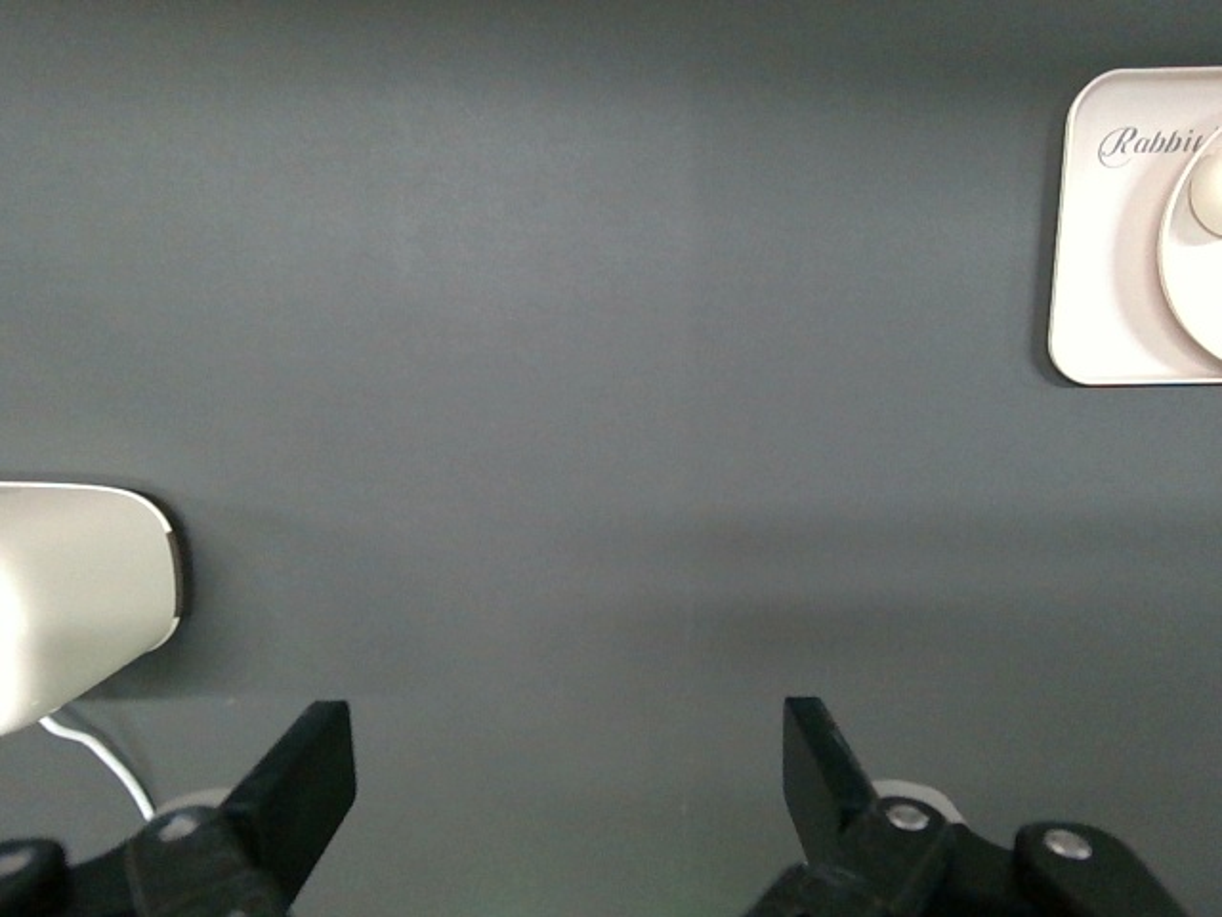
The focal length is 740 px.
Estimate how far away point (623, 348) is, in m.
0.56
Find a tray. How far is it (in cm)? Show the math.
Pixel: (1098, 285)
Endpoints: (1134, 69), (1134, 384)
Span in the image = 384 - 69 = 315 px
Physical span ~ 22.4 cm
Distance = focal length * physical span / span in the image = 740 * 22.4 / 315 = 52.6 cm
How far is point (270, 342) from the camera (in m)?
0.56
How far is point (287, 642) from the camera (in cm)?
59.8
